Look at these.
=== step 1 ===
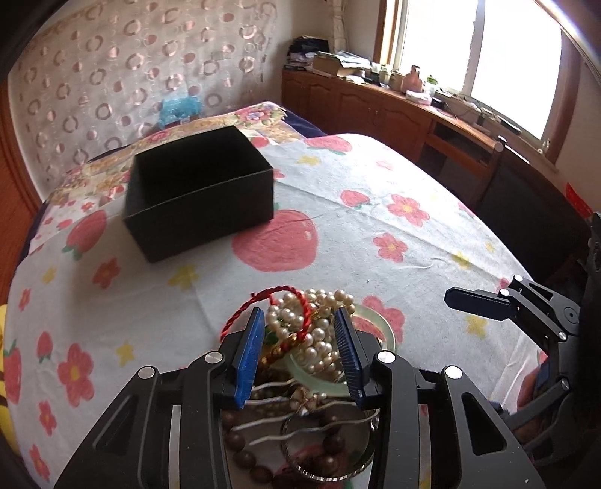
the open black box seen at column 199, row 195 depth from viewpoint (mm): 158
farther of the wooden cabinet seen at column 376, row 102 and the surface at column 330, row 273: wooden cabinet seen at column 376, row 102
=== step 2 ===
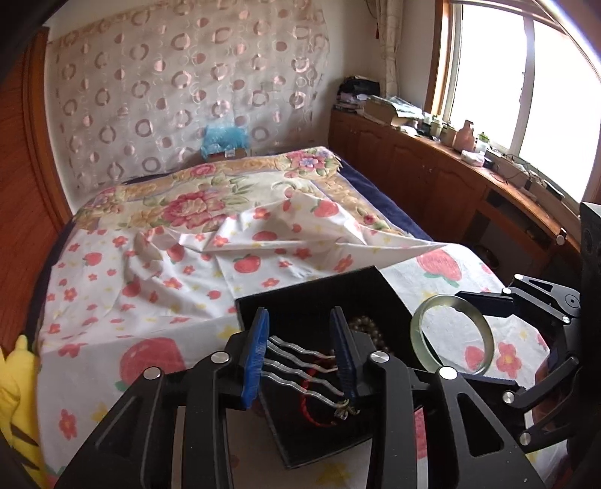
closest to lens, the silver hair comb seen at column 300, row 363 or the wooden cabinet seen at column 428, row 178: silver hair comb
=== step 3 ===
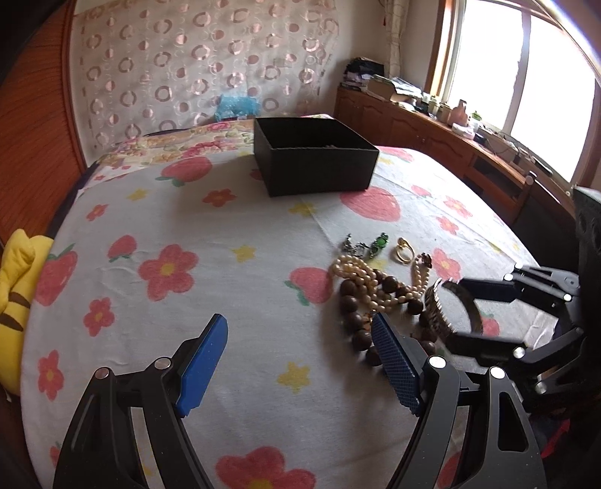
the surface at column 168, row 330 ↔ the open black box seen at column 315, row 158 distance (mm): 204
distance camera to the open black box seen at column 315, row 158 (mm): 222
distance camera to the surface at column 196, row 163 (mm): 291
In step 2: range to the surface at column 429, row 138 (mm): 1289
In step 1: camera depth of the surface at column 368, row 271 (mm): 192
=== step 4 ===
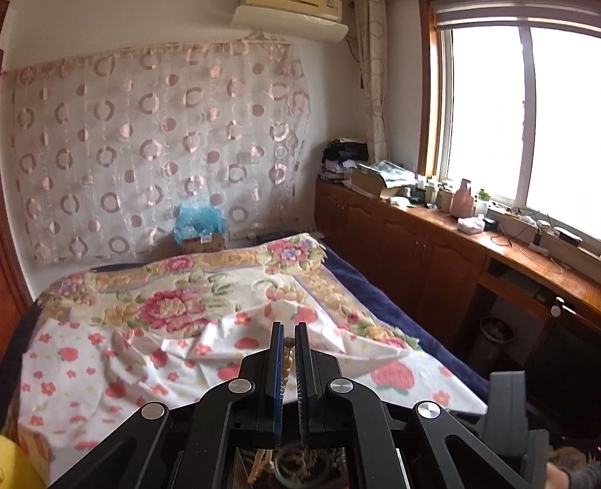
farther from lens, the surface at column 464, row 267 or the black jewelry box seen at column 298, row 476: surface at column 464, row 267
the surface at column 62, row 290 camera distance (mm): 906
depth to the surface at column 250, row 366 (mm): 90
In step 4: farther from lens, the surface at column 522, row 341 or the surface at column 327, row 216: surface at column 327, row 216
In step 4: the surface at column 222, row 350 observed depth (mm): 799
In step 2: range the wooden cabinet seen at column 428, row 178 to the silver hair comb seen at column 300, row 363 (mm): 1405
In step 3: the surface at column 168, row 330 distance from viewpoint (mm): 135
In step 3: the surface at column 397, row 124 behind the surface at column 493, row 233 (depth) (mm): 1120
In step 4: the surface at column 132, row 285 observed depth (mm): 1102
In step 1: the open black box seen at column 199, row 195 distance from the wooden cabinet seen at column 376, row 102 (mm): 1439
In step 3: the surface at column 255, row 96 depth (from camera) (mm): 1658
